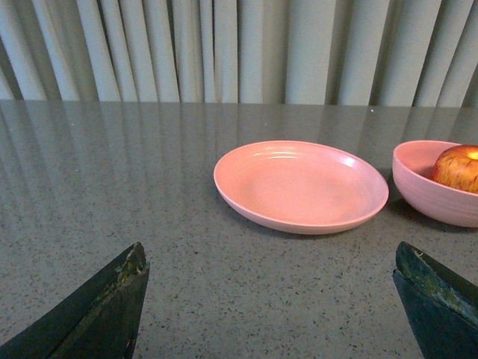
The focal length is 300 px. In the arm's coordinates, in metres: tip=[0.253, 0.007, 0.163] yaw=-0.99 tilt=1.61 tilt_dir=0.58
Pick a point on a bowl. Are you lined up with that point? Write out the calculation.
Bowl: pixel (437, 197)
Spot straight below the gripper: below the picture
Gap right in the picture ≈ 0.172 m
Gap up in the picture ≈ 0.148 m
Picture right, in the arm's axes = (cos(yaw), sin(yaw)) = (cos(-0.99), sin(-0.99)) = (0.549, -0.836)
Picture up, in the arm's axes = (-sin(yaw), cos(yaw)) = (0.836, 0.549)
Move = gap right · picture right + gap up · picture up = 0.172 · (0.549, -0.836) + 0.148 · (0.836, 0.549) = (0.218, -0.063) m
Target = tip + move = (0.253, 0.007) + (0.218, -0.063) = (0.471, -0.056) m
Distance to move = √(0.218² + (-0.063)²) = 0.227 m
Lined up (within 0.02 m)? 0.227 ≥ 0.02, so no
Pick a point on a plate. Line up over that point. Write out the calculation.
Plate: pixel (299, 188)
Spot straight below the gripper: below the picture
Gap right in the picture ≈ 0.067 m
Gap up in the picture ≈ 0.230 m
Picture right, in the arm's axes = (cos(yaw), sin(yaw)) = (cos(-0.99), sin(-0.99)) = (0.549, -0.836)
Picture up, in the arm's axes = (-sin(yaw), cos(yaw)) = (0.836, 0.549)
Move = gap right · picture right + gap up · picture up = 0.067 · (0.549, -0.836) + 0.230 · (0.836, 0.549) = (0.229, 0.070) m
Target = tip + move = (0.253, 0.007) + (0.229, 0.070) = (0.482, 0.077) m
Distance to move = √(0.229² + 0.070²) = 0.239 m
Lined up before moving (within 0.02 m)? 0.239 ≥ 0.02, so no
